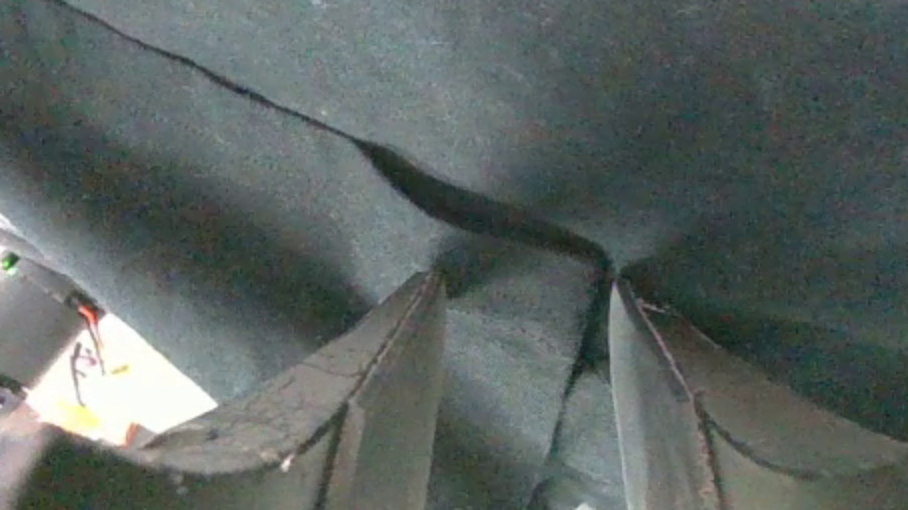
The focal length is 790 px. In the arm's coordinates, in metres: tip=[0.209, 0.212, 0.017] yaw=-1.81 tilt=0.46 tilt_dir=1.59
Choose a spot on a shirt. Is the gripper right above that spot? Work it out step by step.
Shirt: at (507, 375)
Where the gripper would land: (526, 290)
Gap right in the image: about 0.000 m
Gap up in the image: about -0.022 m
Image right, in the arm's axes = (cos(yaw), sin(yaw)) = (cos(-1.81), sin(-1.81)) = (-0.237, -0.972)
Image up, in the arm's axes = (-sin(yaw), cos(yaw)) = (0.972, -0.237)
Move = gap right * image right + gap up * image up = 0.000 * (-0.237, -0.972) + (-0.022) * (0.972, -0.237) = (-0.021, 0.005) m
Target = tip + move = (0.209, 0.212) + (-0.021, 0.005) = (0.188, 0.217) m
Length of the move = sqrt((-0.021)^2 + 0.005^2) = 0.022 m
Lined up (within 0.02 m)? 0.022 >= 0.02, so no
